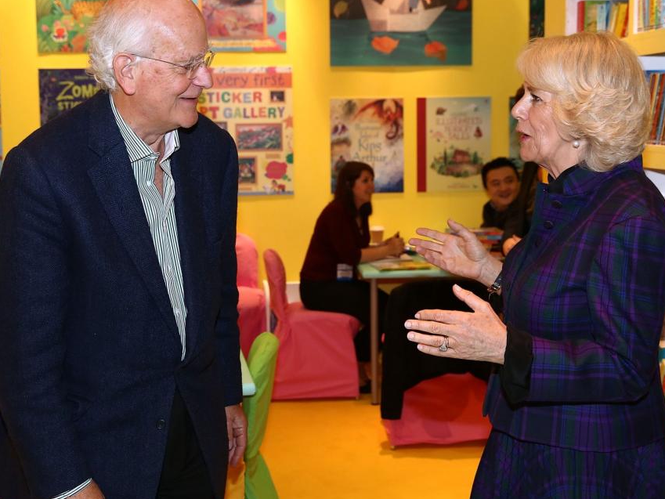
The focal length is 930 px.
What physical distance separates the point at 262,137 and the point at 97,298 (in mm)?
5177

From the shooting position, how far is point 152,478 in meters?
2.00

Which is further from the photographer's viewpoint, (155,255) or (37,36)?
(37,36)

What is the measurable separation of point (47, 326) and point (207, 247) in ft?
1.55

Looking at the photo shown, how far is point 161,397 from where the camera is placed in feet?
6.58

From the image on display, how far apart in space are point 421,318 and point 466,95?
5453 mm

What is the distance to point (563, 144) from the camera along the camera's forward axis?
2.07 m

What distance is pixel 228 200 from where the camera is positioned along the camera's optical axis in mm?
2299

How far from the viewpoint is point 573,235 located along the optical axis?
1.97 meters

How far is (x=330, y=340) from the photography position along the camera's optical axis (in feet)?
19.8

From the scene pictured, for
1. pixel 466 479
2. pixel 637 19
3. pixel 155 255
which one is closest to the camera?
pixel 155 255

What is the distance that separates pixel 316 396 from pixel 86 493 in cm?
420

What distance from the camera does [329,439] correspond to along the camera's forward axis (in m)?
5.33

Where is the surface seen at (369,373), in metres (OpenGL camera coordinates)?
(0.25, -0.85, -6.40)

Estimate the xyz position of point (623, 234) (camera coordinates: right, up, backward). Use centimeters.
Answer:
(59, 3, -187)

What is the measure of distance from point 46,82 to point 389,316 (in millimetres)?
3260

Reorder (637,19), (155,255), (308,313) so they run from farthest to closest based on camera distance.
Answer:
(308,313) > (637,19) > (155,255)

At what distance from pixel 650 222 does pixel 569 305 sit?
0.24m

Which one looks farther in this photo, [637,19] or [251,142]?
[251,142]

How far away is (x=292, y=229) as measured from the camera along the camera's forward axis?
7.10 m

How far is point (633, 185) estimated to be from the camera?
1.97 meters

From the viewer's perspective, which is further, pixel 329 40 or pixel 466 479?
pixel 329 40

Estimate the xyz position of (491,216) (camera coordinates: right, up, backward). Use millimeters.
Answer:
(1151, 238, -6736)
